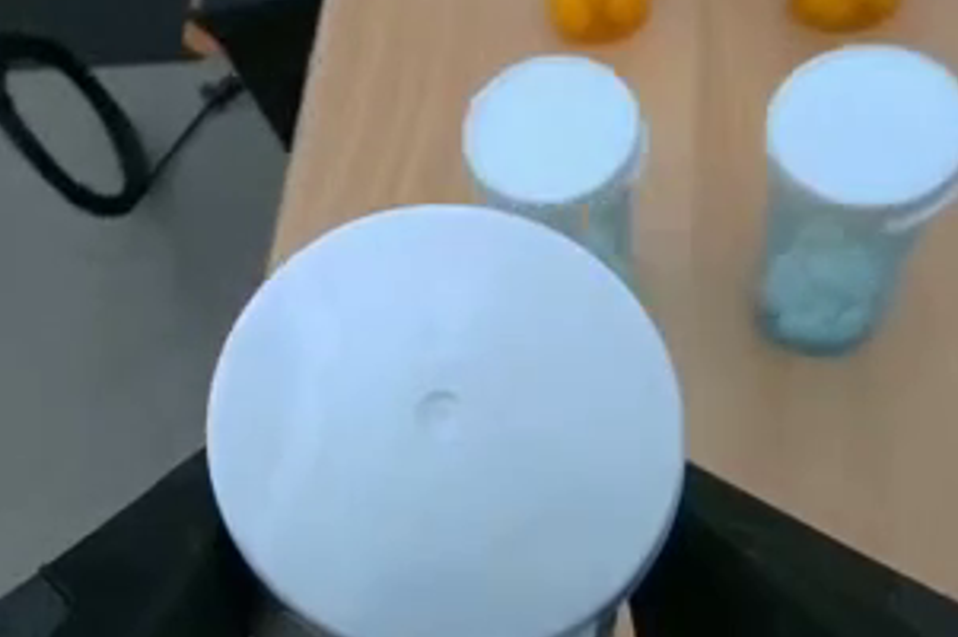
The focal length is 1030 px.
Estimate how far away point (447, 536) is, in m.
0.08
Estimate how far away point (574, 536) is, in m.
0.08
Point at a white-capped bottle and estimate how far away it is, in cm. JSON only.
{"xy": [443, 434], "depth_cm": 8.1}
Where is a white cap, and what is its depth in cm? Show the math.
Pixel: (268, 581)
Edge pixels: (208, 434), (679, 434)
Size in pixels = 679 - 208 = 471 px
Physical size ~ 3.8 cm
Depth = focal length * physical size / size in pixels = 1030 * 3.8 / 471 = 8.3 cm
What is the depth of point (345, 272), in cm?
8.8
